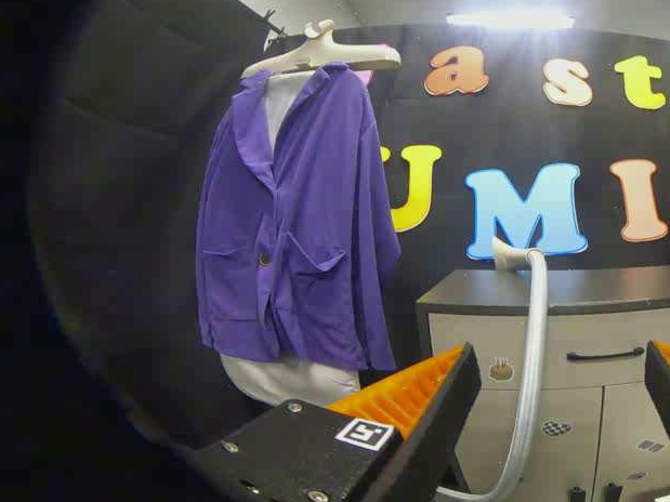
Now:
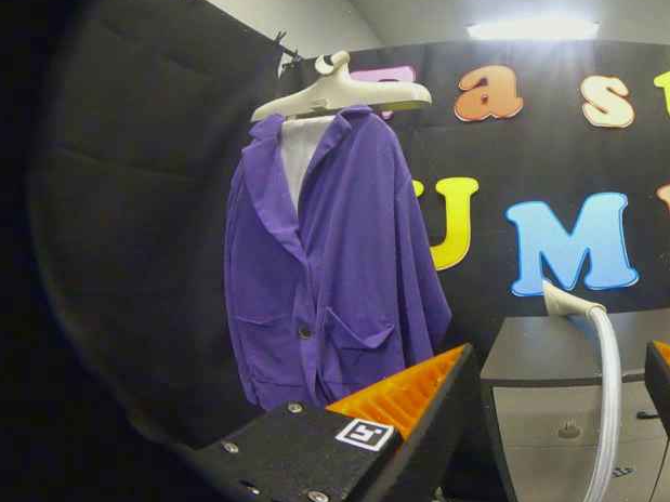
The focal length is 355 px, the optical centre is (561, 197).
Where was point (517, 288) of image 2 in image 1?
[472, 251]
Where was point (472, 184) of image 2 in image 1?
[435, 152]
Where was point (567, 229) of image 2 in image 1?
[522, 196]
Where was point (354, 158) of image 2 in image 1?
[329, 104]
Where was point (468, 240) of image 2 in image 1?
[428, 204]
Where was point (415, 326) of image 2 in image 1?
[365, 258]
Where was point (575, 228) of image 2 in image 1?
[529, 196]
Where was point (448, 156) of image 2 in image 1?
[415, 126]
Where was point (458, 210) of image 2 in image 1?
[420, 175]
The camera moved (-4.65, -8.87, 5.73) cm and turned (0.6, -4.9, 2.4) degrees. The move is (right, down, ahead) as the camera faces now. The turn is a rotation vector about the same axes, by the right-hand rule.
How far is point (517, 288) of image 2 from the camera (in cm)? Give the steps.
Match in image 1: (472, 251)
Lens distortion: too large to triangulate
Depth by eye: about 94.2 cm
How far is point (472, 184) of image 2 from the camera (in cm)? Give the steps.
Match in image 1: (435, 152)
Lens distortion: too large to triangulate
Depth by eye: about 103.3 cm
